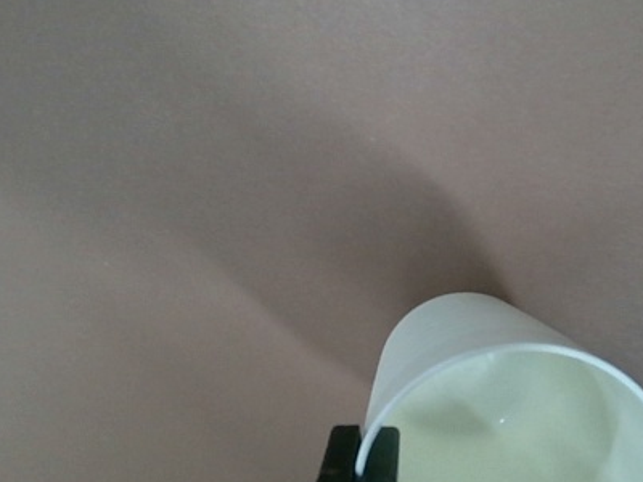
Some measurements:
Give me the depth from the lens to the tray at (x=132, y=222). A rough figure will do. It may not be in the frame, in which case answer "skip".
skip
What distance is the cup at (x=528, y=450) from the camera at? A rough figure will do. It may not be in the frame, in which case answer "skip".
19cm.
